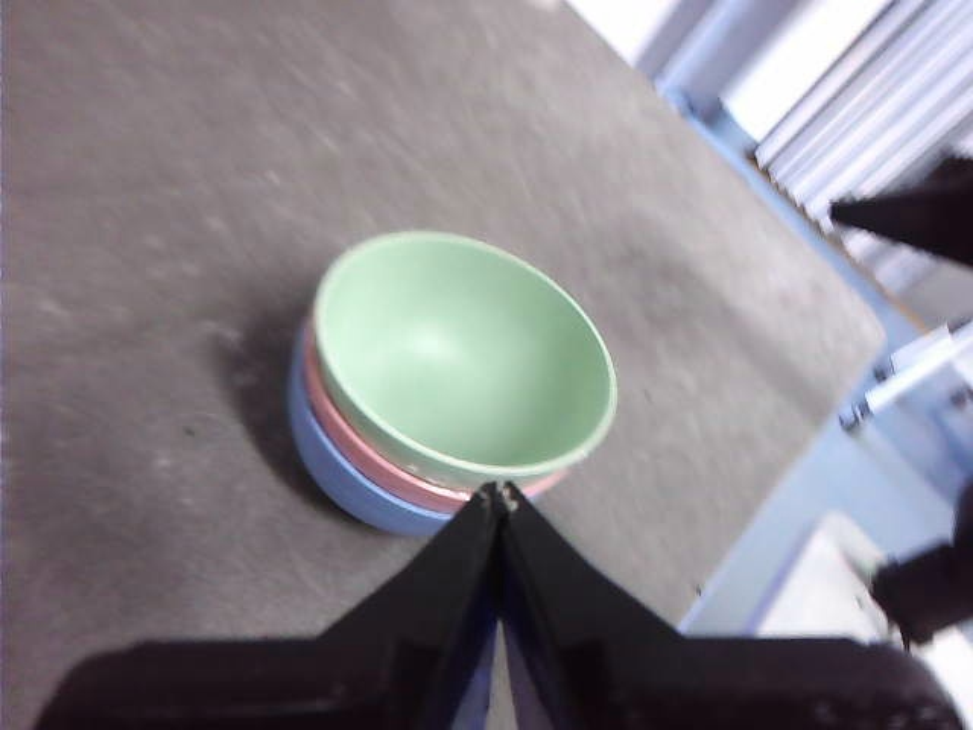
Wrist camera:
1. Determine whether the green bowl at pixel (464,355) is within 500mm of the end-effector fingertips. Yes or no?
Yes
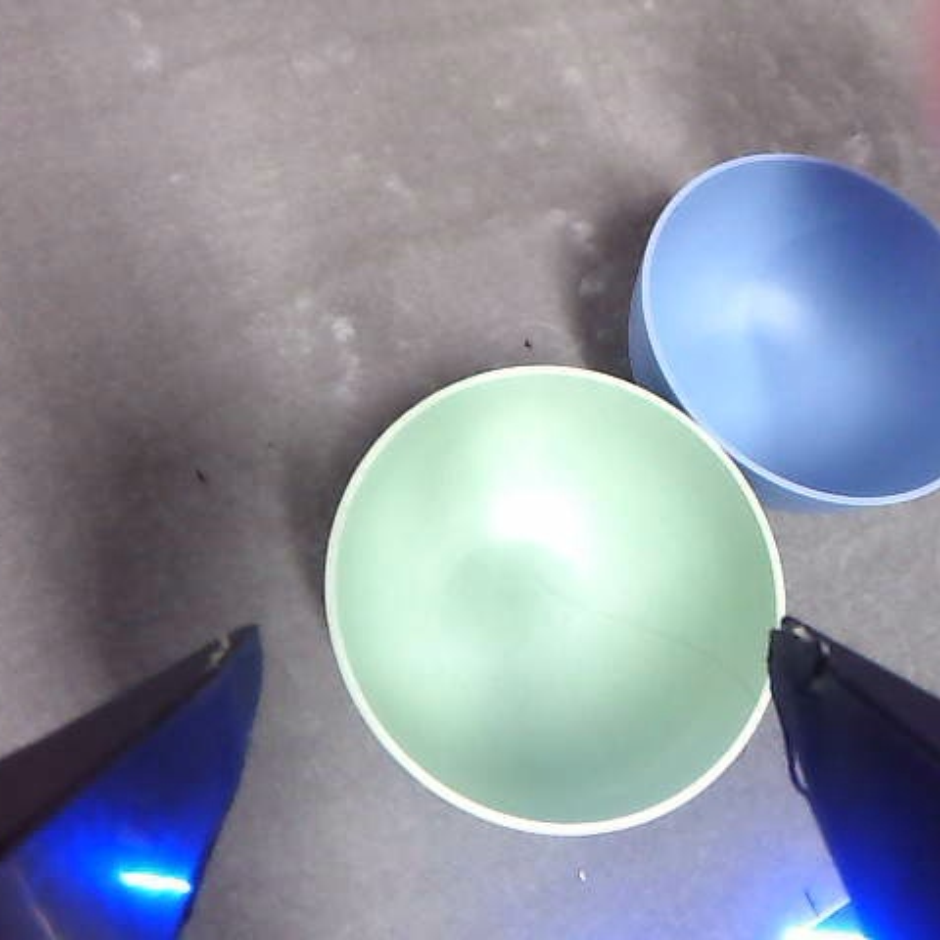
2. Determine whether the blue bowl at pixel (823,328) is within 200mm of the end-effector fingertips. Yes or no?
No
